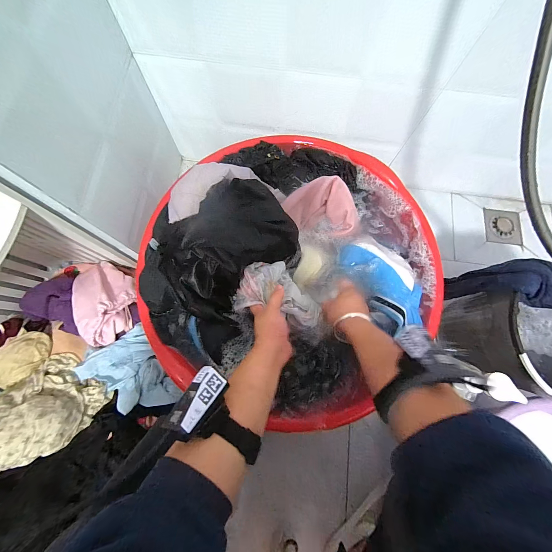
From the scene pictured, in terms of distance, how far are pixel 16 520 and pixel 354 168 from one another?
32.85 inches

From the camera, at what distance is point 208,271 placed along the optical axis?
0.43 meters

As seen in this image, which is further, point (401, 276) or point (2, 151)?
point (401, 276)

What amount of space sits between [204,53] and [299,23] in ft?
0.60

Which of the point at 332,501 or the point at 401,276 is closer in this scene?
the point at 401,276

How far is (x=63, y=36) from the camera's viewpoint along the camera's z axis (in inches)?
13.21

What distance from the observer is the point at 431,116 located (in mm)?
545

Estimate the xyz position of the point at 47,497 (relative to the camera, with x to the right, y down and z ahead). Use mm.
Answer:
(-372, 360, 413)

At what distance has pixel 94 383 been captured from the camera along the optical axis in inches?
21.28

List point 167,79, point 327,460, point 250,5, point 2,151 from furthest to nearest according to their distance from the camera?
point 327,460 > point 167,79 > point 250,5 > point 2,151

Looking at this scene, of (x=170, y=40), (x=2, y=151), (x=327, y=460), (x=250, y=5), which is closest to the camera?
(x=2, y=151)

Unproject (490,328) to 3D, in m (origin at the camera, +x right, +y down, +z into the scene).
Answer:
(0.402, 0.099, 0.488)

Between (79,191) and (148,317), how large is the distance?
0.748 feet

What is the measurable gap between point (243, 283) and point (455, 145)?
606 mm

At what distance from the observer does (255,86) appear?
526 millimetres

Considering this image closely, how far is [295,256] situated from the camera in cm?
48.5

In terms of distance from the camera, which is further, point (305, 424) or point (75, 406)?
point (75, 406)

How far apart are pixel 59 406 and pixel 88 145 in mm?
468

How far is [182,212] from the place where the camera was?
460 mm

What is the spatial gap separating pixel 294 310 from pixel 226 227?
17.9cm

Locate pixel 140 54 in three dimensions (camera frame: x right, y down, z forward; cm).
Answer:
(-26.0, -42.2, 48.1)

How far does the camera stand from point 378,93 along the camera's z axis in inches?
20.12

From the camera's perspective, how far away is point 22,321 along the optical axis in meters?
0.54
